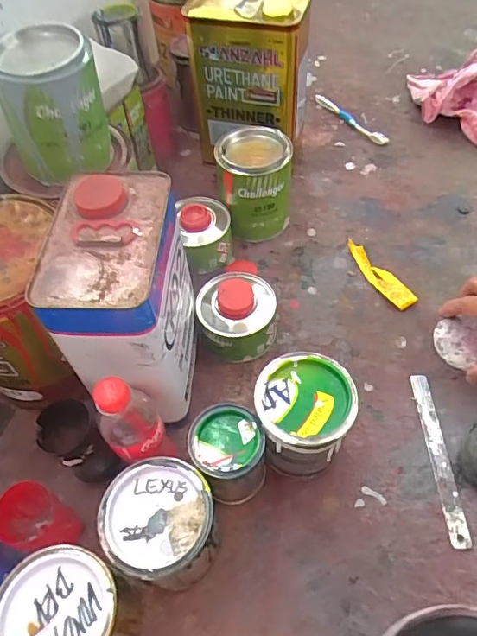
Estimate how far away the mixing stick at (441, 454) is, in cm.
55.4
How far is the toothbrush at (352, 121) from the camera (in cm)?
92.5
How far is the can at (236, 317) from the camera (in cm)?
62.8
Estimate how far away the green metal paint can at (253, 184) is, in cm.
73.4
